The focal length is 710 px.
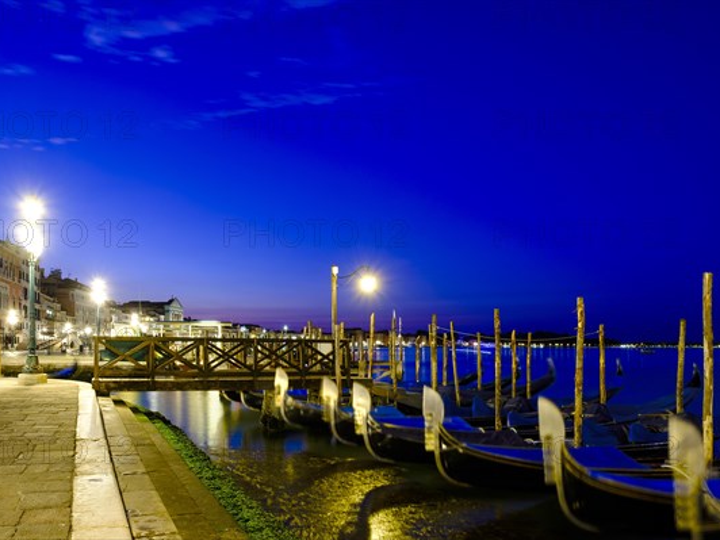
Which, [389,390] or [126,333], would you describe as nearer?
[389,390]

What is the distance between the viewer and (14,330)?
47.9 metres

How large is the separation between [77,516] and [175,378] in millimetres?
11182

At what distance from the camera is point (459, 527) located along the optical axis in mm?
8436

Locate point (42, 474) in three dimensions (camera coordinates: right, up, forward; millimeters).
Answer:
(-2457, -1583, 5490)

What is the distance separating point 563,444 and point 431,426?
2535 mm

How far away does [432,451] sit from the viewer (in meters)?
10.8

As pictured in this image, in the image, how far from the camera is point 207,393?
28246 millimetres

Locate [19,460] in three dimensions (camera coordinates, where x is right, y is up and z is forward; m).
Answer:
(-2.87, -1.61, 5.99)

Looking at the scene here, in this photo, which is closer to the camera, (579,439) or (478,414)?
(579,439)

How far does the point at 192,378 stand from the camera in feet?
49.7

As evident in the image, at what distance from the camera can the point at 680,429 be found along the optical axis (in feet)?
22.5

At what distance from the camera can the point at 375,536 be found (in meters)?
8.06

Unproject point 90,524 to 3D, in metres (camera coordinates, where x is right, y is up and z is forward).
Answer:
(-1.60, -1.51, 4.21)

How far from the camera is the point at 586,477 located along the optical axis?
7357mm

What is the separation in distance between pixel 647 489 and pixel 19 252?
170 ft

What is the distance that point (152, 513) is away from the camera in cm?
472

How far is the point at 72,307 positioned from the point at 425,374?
3496 cm

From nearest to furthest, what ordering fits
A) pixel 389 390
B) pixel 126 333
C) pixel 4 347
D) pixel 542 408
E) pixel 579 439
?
pixel 542 408 → pixel 579 439 → pixel 389 390 → pixel 126 333 → pixel 4 347

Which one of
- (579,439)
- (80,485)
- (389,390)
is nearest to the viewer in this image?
(80,485)

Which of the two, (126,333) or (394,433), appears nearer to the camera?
(394,433)

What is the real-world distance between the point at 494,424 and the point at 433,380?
12.5 feet

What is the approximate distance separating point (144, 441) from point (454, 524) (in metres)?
3.82
